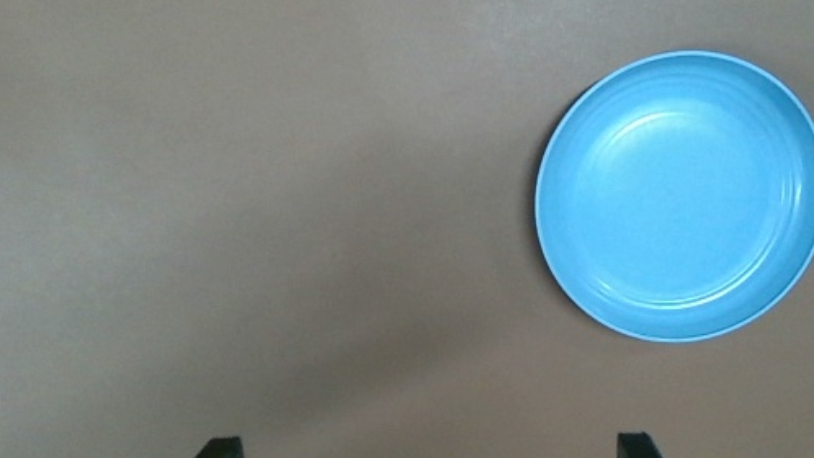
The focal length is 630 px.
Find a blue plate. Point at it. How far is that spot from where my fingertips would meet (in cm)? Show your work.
Where the fingertips would meet: pixel (432, 444), depth: about 16.4 cm
Blue plate: pixel (684, 185), depth: about 44.1 cm
Ahead = object depth - fingertip depth = 44.1 - 16.4 = 27.7 cm
Right of the fingertips: about 15.7 cm
Down from the fingertips: about -7.9 cm
Straight-line distance = sqrt(ahead^2 + right^2 + down^2) = sqrt(27.7^2 + 15.7^2 + (-7.9)^2) = 32.8 cm
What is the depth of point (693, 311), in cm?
44.9
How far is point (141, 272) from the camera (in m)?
0.455
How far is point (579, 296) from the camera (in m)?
0.436
